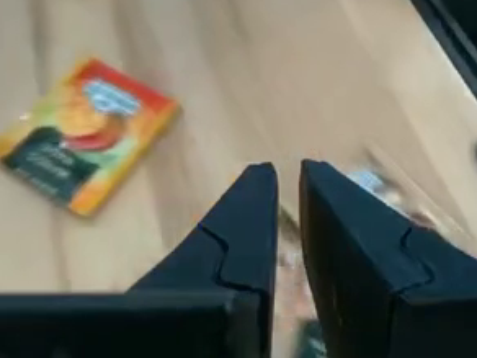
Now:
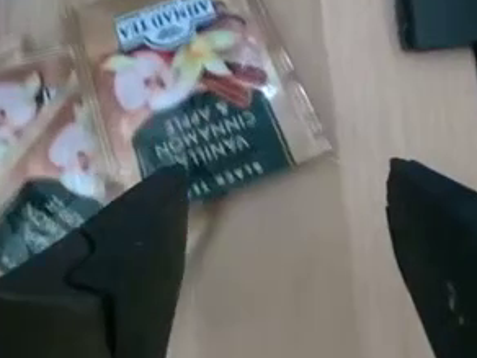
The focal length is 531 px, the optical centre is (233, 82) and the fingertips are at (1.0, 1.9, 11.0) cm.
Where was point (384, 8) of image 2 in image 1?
[473, 165]
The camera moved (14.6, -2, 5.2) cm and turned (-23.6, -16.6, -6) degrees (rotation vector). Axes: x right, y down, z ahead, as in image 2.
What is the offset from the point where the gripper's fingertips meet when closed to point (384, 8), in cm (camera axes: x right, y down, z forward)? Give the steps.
Same point in image 1: (473, 165)
Lens distortion: small
Corrected for the turn = (473, 165) rotated by (23.6, 16.6, 6) degrees = (699, -24)
Parallax in x = 699 − 384 = 315 px
Pixels from centre = 699 − 233 = 466 px
Depth = (focal length × move right − pixels from centre × move ahead) / parallax = (531 × 14.6 − 466 × 5.2) / 315 = (7752.6 − 2423.2) / 315 = 5329.4 / 315 = 16.9 cm
Right of the camera = (x − centre x) × depth / focal length = (384 − 233) × 16.9 / 531 = 4.8 cm
Down from the camera = (y − centre y) × depth / focal length = (8 − 82) × 16.9 / 531 = -2.4 cm
From the fingertips = (right, down, depth) − fingertips = (4.8, -2.4, 16.9) − (1.0, 1.9, 11.0) = (3.8, -4.3, 5.9) cm
Between the fingers? no
